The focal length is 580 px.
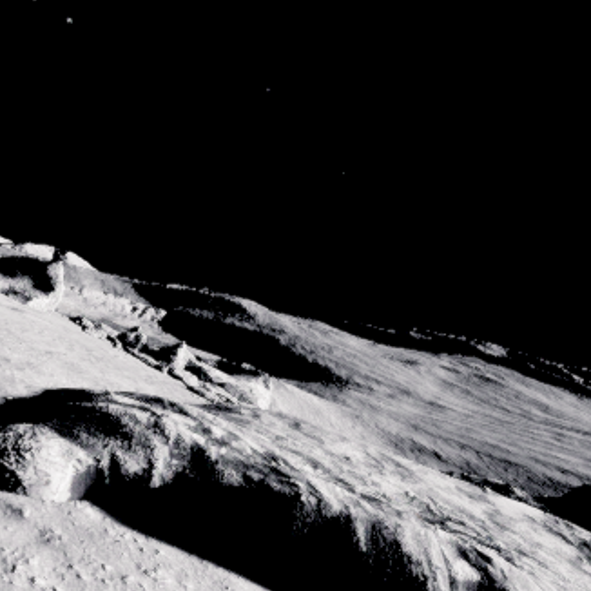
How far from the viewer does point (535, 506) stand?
59.1ft

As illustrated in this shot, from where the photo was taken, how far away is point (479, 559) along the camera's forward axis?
7620 mm

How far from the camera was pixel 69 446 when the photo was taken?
615 centimetres

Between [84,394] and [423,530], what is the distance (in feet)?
16.6

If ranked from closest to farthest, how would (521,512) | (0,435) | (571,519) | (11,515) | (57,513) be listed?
(11,515), (57,513), (0,435), (521,512), (571,519)

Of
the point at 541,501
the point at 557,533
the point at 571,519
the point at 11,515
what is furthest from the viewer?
the point at 541,501

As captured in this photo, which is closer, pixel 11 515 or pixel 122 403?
pixel 11 515

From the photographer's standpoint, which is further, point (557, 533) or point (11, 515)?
point (557, 533)

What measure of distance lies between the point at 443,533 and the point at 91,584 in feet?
16.0

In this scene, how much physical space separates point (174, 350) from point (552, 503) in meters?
32.8

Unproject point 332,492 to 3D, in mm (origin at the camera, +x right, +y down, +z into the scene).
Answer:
(487, 2459, 7353)

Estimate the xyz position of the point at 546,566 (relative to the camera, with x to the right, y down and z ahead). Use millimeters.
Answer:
(4920, 5276, 11305)

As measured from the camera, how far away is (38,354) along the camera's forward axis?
12165 mm

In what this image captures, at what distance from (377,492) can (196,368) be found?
44.5m

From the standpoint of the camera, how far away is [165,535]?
606cm

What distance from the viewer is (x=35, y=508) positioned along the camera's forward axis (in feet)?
17.5

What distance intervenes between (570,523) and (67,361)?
47.0ft

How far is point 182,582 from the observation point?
17.3ft

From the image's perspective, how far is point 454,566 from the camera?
23.6 feet

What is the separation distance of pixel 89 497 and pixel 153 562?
1.11 m

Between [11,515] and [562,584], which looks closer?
[11,515]

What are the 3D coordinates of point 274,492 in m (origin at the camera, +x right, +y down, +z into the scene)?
(-0.22, 2.25, 6.77)

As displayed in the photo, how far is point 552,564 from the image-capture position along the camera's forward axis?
11838 millimetres
